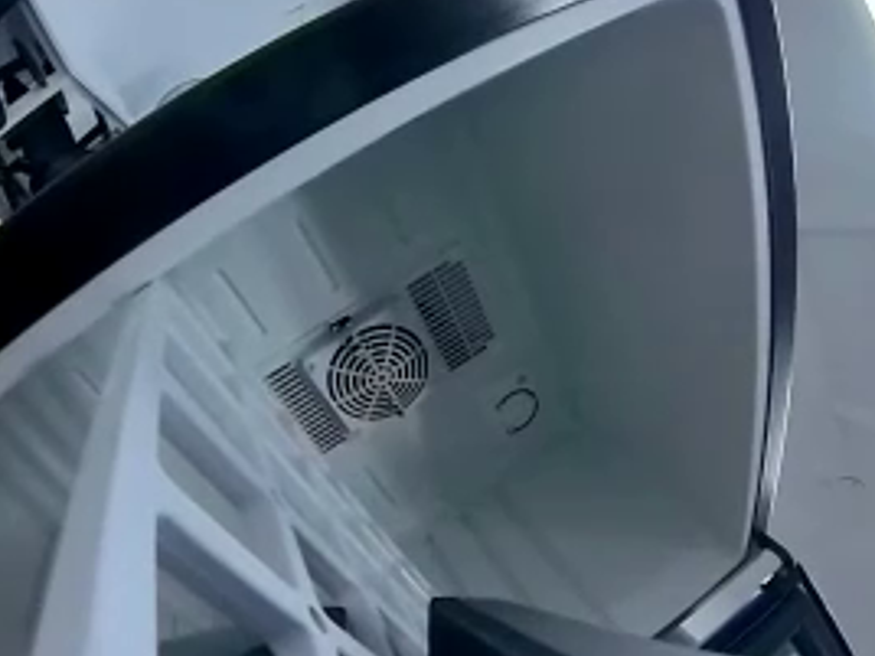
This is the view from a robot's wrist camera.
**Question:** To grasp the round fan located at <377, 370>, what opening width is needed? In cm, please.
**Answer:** Around 7.6cm, I'd say.

